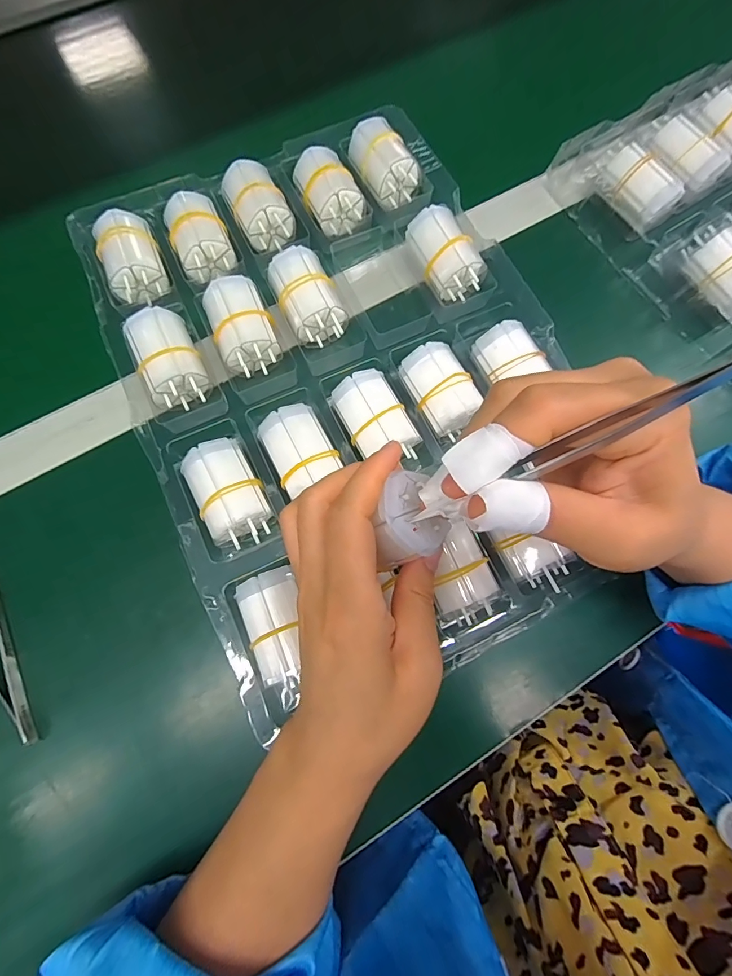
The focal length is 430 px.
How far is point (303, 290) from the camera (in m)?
0.286
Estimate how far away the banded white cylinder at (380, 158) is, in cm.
34.1
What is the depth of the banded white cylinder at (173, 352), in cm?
28.6
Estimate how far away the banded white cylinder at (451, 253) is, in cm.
31.8
